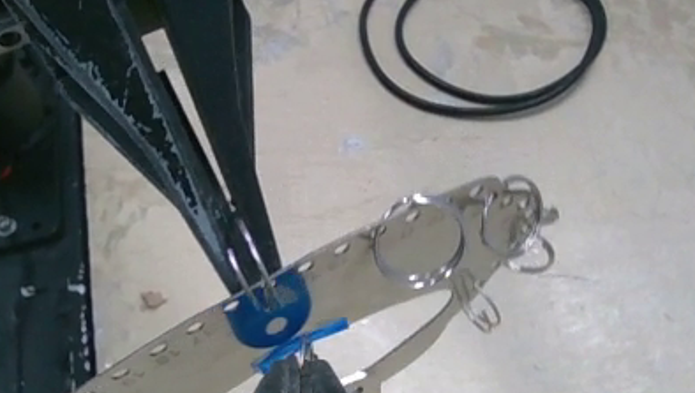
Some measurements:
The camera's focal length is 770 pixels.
Pixel (378, 94) sits 20.9 inches from the camera.
Of pixel (625, 374) and pixel (258, 138), nearest the camera position is pixel (625, 374).
Comparing pixel (547, 127) with pixel (66, 9), the nearer to the camera is pixel (66, 9).
The camera sees pixel (171, 291) at a depth of 18.1 inches.
The 3D distance between pixel (625, 374) and pixel (171, 291) comes to 10.2 inches.
The camera's distance to pixel (228, 185) comes out to 6.5 inches.
The 3D distance between pixel (378, 94) and pixel (547, 127) comes to 4.5 inches.
